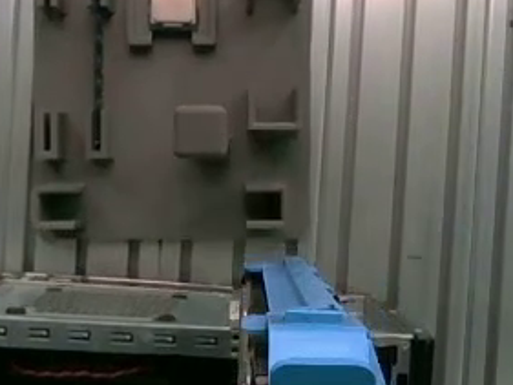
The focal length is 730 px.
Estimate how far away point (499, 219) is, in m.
0.560
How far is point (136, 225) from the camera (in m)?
0.549
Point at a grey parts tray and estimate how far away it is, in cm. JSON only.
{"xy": [170, 52], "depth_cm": 54.6}
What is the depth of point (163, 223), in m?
0.549
